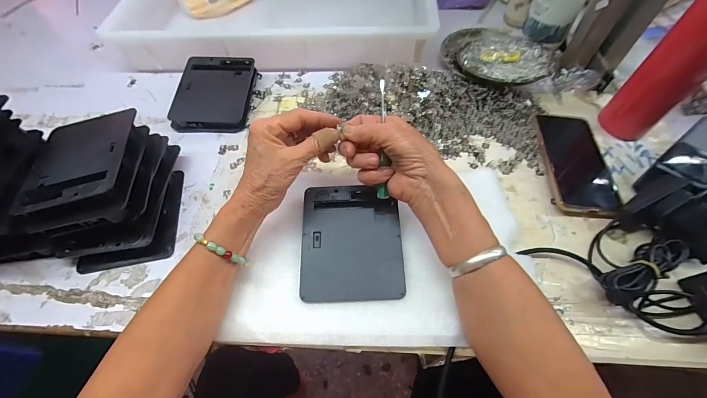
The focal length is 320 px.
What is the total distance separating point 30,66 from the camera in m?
0.603

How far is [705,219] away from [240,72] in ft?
2.042

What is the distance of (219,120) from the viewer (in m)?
0.483

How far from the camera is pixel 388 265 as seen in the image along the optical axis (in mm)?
343

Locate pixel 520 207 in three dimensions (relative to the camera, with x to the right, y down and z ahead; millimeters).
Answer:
(206, 10, 389)

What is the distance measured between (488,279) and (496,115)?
0.285m

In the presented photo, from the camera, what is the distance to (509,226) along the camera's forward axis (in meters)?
0.361

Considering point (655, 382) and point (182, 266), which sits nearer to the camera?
point (182, 266)

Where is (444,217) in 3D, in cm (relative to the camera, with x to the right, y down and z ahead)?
(8.6, 1.7, 30.0)

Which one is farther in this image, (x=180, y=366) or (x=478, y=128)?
(x=478, y=128)

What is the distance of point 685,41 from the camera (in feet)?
1.142

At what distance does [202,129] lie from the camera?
48.5cm

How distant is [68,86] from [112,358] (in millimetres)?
548

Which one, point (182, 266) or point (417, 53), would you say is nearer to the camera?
point (182, 266)

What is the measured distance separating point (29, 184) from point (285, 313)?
0.319m

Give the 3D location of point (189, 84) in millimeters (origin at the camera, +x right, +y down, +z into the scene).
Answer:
(-262, -182, 503)

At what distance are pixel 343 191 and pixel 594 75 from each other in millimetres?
410

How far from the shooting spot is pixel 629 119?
428mm

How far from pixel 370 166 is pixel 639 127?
0.392 metres

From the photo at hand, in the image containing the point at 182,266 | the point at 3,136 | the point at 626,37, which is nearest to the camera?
the point at 182,266

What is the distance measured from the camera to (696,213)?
0.333 m

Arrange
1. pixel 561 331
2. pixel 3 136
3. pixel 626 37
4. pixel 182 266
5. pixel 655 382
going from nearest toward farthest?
pixel 561 331 < pixel 182 266 < pixel 3 136 < pixel 626 37 < pixel 655 382

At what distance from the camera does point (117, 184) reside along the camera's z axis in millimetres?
334
